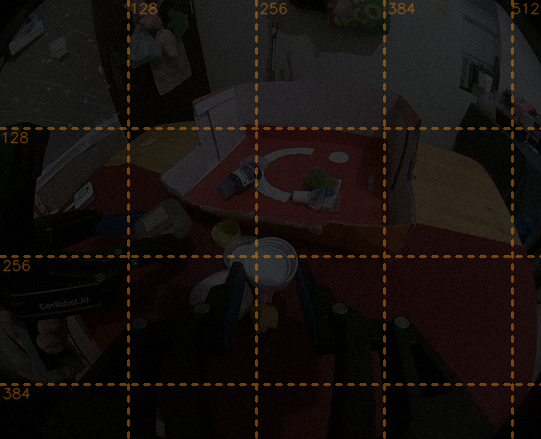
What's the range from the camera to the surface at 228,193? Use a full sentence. In this image, the depth of the surface at 228,193 is roughly 24.2 cm.
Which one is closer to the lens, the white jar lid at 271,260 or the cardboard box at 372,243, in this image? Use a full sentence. Between the white jar lid at 271,260 and the cardboard box at 372,243, the one closer to the camera is the white jar lid.
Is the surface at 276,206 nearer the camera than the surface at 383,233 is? Nope
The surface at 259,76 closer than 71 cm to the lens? Nope
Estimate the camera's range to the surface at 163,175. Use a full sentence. The surface at 163,175 appears at a camera distance of 23.8 cm.
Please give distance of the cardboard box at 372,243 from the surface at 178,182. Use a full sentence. A straight line from the cardboard box at 372,243 to the surface at 178,182 would be 24.4 cm long.
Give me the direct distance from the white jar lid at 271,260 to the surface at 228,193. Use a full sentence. The 3D distance between the white jar lid at 271,260 and the surface at 228,193 comes to 14.0 cm.
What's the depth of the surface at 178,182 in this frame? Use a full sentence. The z-distance from the camera to the surface at 178,182 is 26.4 cm.
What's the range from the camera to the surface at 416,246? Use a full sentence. The surface at 416,246 lies at roughly 18.0 cm from the camera.
